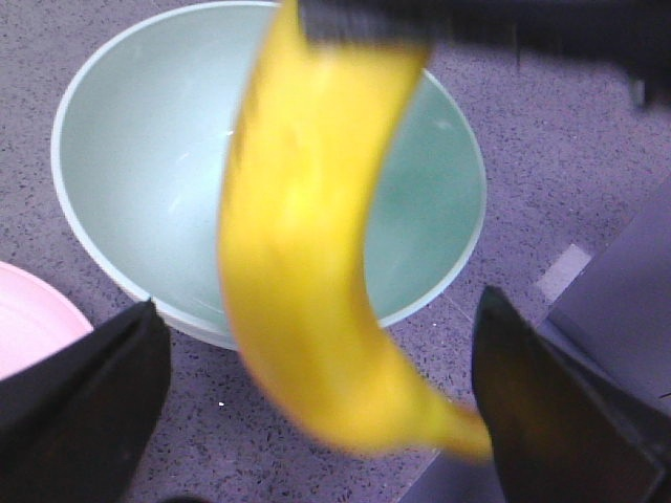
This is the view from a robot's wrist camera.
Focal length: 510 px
Query: Is it more than 30 centimetres from the camera to the banana at x=315, y=241? True or false?
Result: false
Query: What is the distance between the spot at pixel x=398, y=281 and the banana at x=315, y=241, measured point to point? Answer in cm. Roughly is fine. Write numbers in words.
Result: fifteen centimetres
Query: Does the camera see the spot at pixel x=398, y=281 from a shorter distance than the spot at pixel x=195, y=319? True or false?
Result: false
Query: Compare the spot at pixel x=273, y=70 with the spot at pixel x=568, y=130: which one is closer to the camera?
Result: the spot at pixel x=273, y=70
Query: is the spot at pixel x=583, y=224 behind the spot at pixel x=159, y=461 depth-wise
True or false?
Result: true
Query: Looking at this photo, what's the depth of the spot at pixel x=175, y=34? Answer in cm. Roughly is fine. Write numbers in words.
Result: twenty-seven centimetres
Query: Roughly how far is the spot at pixel x=273, y=70 from the spot at pixel x=159, y=461 in the actual scene? Answer in cm. Roughly is fine. Write numbers in words.
Result: twenty-one centimetres
Query: How far would I have to move to get from the spot at pixel x=568, y=130 to the spot at pixel x=583, y=224 in a straight line? Answer in cm. Roughly is fine. Write numbers in words.
Result: ten centimetres
